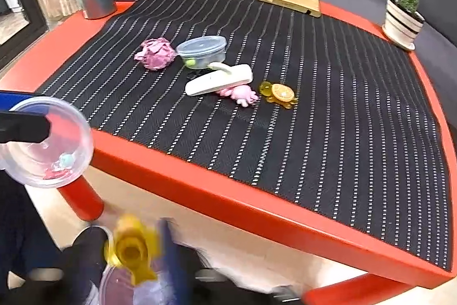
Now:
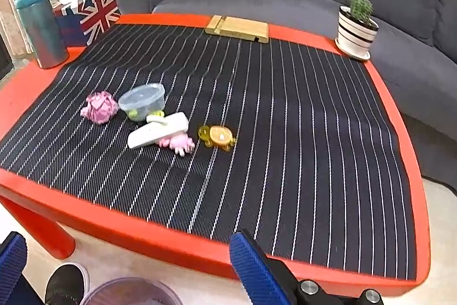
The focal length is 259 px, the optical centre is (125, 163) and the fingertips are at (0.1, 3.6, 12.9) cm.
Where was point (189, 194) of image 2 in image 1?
[252, 147]
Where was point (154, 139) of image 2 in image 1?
[215, 87]
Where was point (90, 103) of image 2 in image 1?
[146, 47]
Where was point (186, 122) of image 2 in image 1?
[250, 73]
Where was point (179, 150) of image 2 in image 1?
[242, 101]
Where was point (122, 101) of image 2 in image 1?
[180, 48]
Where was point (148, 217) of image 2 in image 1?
[210, 166]
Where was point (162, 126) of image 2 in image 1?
[226, 75]
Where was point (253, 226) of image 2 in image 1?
[316, 188]
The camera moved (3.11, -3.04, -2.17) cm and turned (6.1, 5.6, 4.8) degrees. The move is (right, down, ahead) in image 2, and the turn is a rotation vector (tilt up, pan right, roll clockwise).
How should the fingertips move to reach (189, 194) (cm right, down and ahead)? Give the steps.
Match in image 1: (252, 147)
Lens distortion: too large to triangulate
Depth by eye ≈ 24.7 cm
Right of the camera ≈ 6.2 cm
Down from the camera ≈ 3.1 cm
Offset = (right, down, depth) − fingertips = (6.2, 3.1, 24.7) − (0.1, 3.6, 12.9) = (6.1, -0.5, 11.8) cm
If I closed now, would that point be between the fingertips? no
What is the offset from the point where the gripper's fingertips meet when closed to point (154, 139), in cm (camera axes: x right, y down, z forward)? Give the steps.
Match in image 1: (215, 87)
Lens distortion: too large to triangulate
Depth by eye ≈ 28.4 cm
Right of the camera = (x − centre x) × depth ÷ focal length = (154 − 125) × 28.4 ÷ 259 = 3.2 cm
Down from the camera = (y − centre y) × depth ÷ focal length = (139 − 163) × 28.4 ÷ 259 = -2.6 cm
Offset = (right, down, depth) − fingertips = (3.2, -2.6, 28.4) − (0.1, 3.6, 12.9) = (3.1, -6.2, 15.5) cm
If I closed now, would that point be between the fingertips? no
